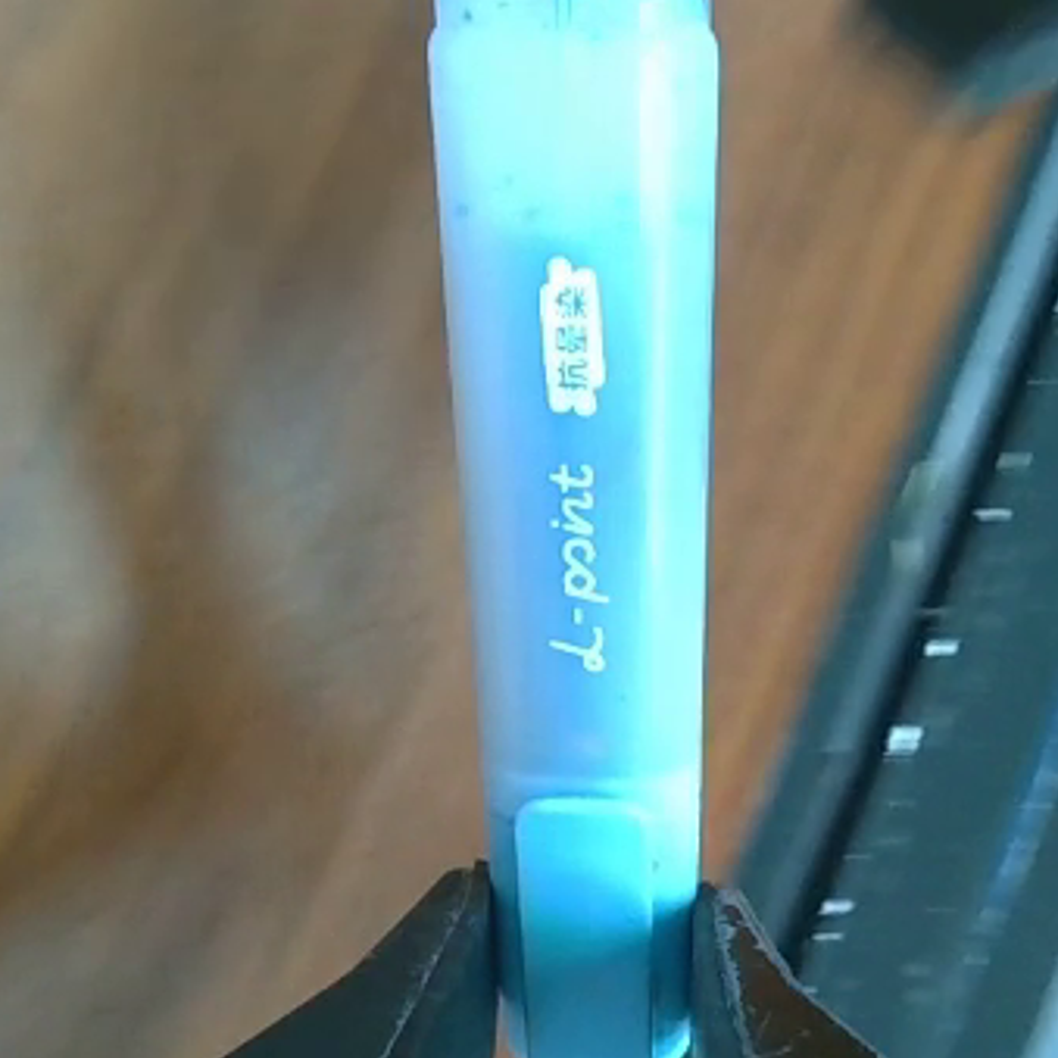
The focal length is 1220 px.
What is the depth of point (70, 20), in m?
0.14
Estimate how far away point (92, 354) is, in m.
0.15
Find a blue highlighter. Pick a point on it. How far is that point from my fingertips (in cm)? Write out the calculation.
Where the fingertips would meet: at (592, 901), depth: about 14.8 cm
Blue highlighter: at (572, 79), depth: about 9.3 cm
Ahead = object depth - fingertip depth = 9.3 - 14.8 = -5.5 cm
Right of the fingertips: about 0.1 cm
Down from the fingertips: about -7.2 cm
Total distance = sqrt(ahead^2 + right^2 + down^2) = sqrt((-5.5)^2 + 0.1^2 + (-7.2)^2) = 9.1 cm
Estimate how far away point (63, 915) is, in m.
0.16
